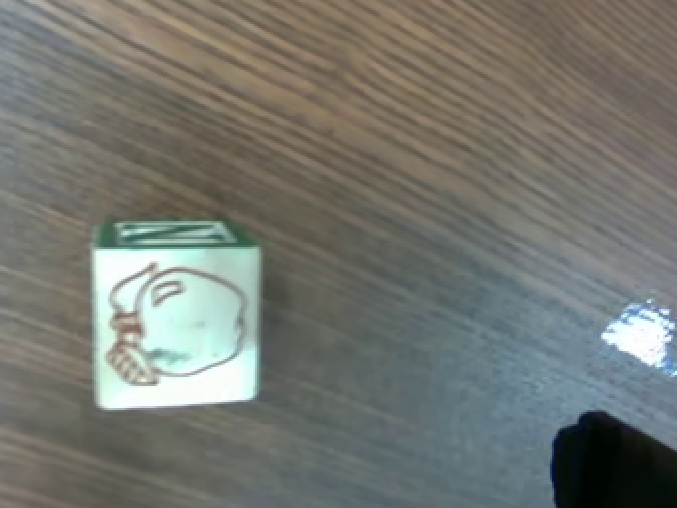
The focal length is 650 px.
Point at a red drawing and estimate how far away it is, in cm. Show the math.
Location: (178, 319)
Edge pixels: (109, 323), (244, 328)
Size in the image = √((244 − 109)² + (328 − 323)²) = 135 px
True size ≈ 2.4 cm
Distance = focal length × true size / size in the image = 650 × 2.4 / 135 = 11.6 cm
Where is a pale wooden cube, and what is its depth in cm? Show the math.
Location: (174, 265)
Edge pixels: (95, 315), (258, 312)
Size in the image = √((258 − 95)² + (315 − 312)²) = 163 px
True size ≈ 2.9 cm
Distance = focal length × true size / size in the image = 650 × 2.9 / 163 = 11.6 cm
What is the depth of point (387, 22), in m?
0.147
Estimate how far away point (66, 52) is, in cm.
13.4
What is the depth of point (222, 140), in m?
0.144
